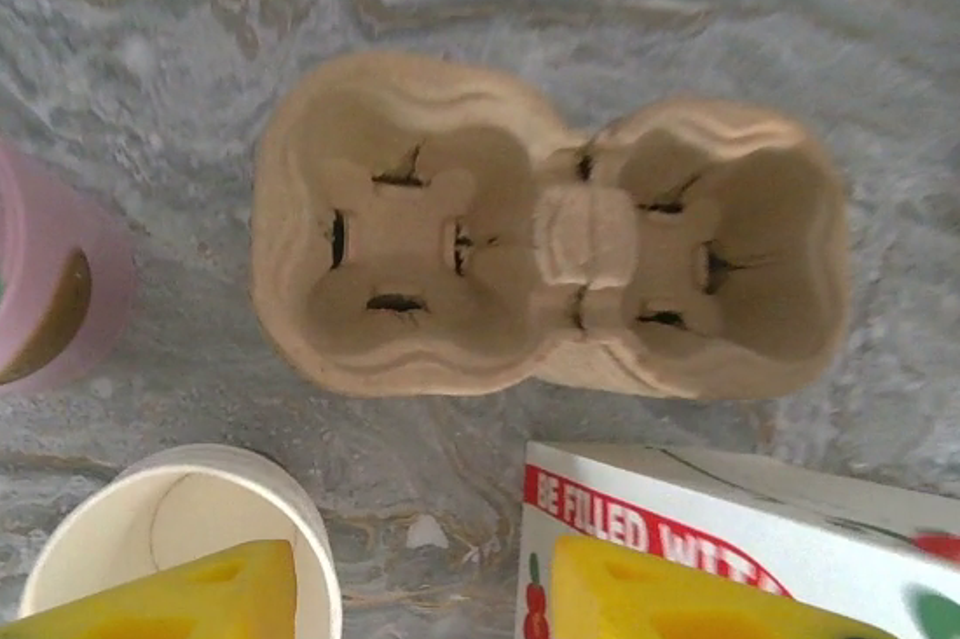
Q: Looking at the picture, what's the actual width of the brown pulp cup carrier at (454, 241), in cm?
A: Around 9.6 cm across.
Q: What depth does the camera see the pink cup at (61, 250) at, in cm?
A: Roughly 24.4 cm from the viewpoint.
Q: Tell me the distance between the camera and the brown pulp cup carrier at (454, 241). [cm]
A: Somewhere near 25.5 cm.
